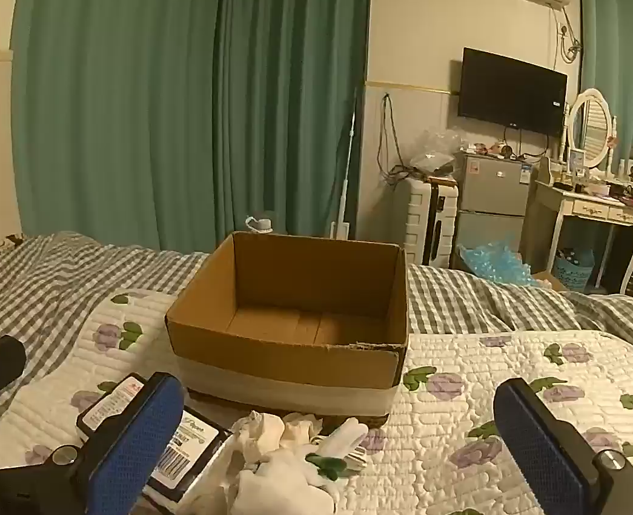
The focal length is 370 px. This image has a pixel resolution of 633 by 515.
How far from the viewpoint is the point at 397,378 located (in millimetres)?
309

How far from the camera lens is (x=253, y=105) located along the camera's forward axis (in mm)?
2141

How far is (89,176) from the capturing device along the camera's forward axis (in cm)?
108.3

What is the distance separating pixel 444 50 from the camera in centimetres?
188.4

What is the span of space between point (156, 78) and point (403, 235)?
1.45 meters

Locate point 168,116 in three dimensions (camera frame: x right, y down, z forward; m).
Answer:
(-0.708, -0.667, 1.584)

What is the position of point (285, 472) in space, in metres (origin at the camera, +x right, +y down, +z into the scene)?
(-0.023, 0.143, 0.220)

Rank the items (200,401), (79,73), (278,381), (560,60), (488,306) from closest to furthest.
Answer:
(278,381) → (200,401) → (488,306) → (79,73) → (560,60)

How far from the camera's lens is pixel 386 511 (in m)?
0.26

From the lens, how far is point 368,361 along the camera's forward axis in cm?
29.7

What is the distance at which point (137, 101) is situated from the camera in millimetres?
1307

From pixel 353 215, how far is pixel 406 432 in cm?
199.8

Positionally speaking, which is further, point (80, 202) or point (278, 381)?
point (80, 202)

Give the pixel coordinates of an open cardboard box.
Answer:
(292, 341)

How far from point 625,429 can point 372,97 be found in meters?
2.13

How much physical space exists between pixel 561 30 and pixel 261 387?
268.2 cm

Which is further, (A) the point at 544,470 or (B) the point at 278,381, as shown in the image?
(B) the point at 278,381

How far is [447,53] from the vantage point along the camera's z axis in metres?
1.89
